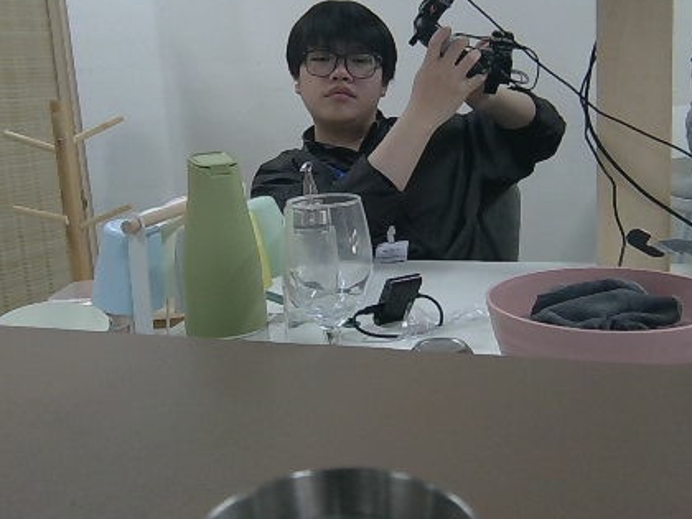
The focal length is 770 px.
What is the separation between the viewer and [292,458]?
0.392 metres

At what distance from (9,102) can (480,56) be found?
43.76 inches

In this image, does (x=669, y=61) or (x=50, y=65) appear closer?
(x=669, y=61)

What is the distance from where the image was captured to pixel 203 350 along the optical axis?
0.563 m

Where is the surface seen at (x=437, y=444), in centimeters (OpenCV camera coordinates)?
(4.7, 9.5, 39.9)

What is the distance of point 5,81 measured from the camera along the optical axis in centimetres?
168.4

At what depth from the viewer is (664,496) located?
0.339 meters

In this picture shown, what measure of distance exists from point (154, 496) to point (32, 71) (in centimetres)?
161.6

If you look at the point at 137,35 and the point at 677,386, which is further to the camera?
the point at 137,35

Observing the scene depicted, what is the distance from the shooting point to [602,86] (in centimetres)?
101.4

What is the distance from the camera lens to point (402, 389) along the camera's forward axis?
0.471m

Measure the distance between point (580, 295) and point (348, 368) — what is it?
23.6cm

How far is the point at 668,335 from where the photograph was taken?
562 mm

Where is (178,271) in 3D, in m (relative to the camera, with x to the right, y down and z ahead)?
(-0.161, 0.011, 0.737)

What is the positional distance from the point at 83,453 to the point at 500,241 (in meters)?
1.086

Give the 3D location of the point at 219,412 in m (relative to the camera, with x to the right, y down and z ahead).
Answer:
(-0.074, 0.090, 0.454)

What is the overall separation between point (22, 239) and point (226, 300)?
129.3 centimetres

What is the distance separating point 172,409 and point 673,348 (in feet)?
1.176

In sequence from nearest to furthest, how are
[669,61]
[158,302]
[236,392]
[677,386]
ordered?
[677,386], [236,392], [158,302], [669,61]

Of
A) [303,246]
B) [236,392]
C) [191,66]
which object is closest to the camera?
[236,392]

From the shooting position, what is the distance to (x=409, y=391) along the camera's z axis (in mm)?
467

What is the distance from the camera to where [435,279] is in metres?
1.110

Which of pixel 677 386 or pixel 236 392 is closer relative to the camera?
pixel 677 386
